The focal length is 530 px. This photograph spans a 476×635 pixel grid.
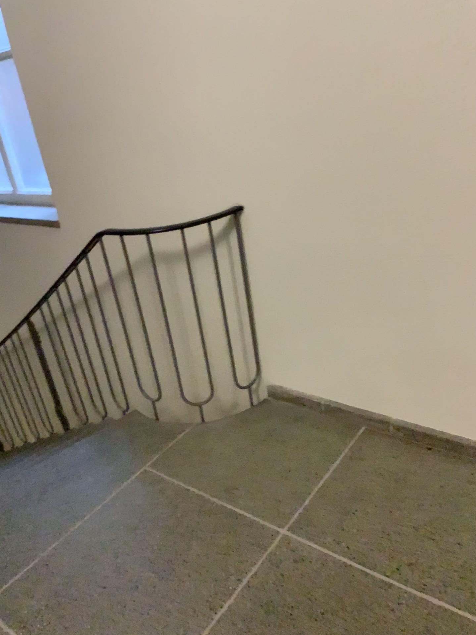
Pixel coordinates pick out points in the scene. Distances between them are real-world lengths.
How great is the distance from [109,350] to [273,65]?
1580 mm

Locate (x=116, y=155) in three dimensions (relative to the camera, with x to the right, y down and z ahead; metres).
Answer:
(-0.58, -0.77, 2.51)

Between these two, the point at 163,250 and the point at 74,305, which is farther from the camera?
the point at 74,305

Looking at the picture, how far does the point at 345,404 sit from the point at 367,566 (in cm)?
77

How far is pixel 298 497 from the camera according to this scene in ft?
6.24

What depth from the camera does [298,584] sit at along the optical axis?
159cm

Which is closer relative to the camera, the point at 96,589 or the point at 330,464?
the point at 96,589

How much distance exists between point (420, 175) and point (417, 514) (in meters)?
1.10

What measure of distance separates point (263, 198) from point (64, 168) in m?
1.29

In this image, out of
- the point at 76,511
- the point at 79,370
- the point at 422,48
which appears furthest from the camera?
the point at 79,370

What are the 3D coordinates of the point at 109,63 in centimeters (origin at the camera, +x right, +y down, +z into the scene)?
(-56, -110, 230)

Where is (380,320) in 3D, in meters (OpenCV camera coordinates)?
(0.53, 0.01, 2.00)

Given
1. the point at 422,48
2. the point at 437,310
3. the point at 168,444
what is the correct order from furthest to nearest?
the point at 168,444
the point at 437,310
the point at 422,48

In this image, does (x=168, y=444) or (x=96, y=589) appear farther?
(x=168, y=444)

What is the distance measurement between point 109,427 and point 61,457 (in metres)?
0.28

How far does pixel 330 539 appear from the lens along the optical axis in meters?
1.73

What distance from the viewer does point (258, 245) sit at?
221cm

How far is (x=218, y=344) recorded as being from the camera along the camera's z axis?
103 inches

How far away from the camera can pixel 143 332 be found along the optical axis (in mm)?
2620

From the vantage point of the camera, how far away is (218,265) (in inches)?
95.5

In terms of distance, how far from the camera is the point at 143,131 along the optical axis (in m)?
2.34

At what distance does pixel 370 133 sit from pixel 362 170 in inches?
4.9

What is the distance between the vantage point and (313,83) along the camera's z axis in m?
1.77
